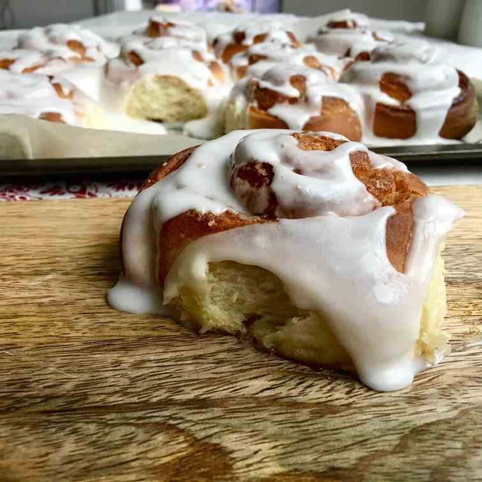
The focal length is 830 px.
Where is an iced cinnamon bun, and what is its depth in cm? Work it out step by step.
Position in the image: (294, 252)
Opposite edges: (128, 211), (444, 288)
Size in the image = √((444 - 128)² + (288 - 211)²) = 325 px
Real size ≈ 9.3 cm
Depth = focal length × real size / size in the image = 830 × 9.3 / 325 = 23.8 cm
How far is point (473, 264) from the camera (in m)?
0.275
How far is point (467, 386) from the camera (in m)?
0.225
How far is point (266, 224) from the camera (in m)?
0.233
